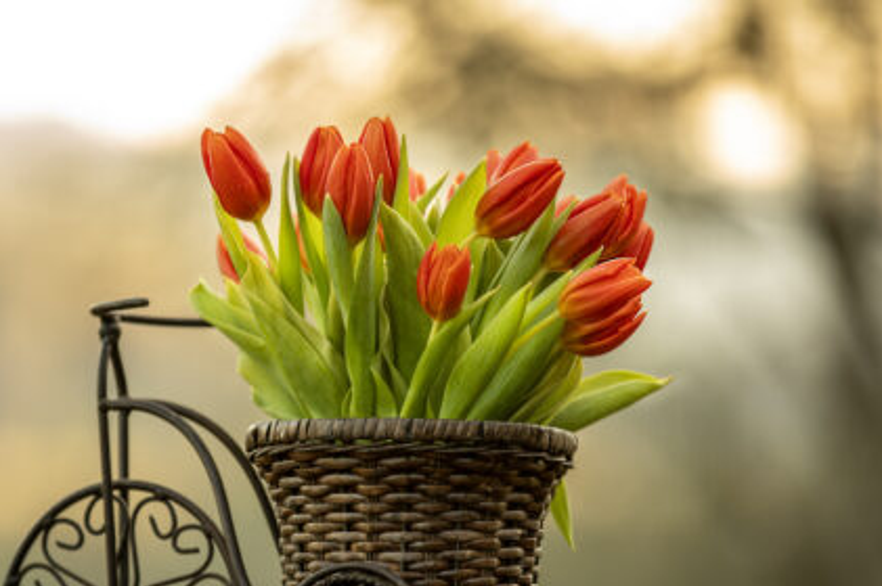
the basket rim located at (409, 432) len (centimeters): 17.5
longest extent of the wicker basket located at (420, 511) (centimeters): 16.7
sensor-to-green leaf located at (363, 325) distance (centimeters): 105.2
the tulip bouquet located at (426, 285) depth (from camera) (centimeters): 102.4
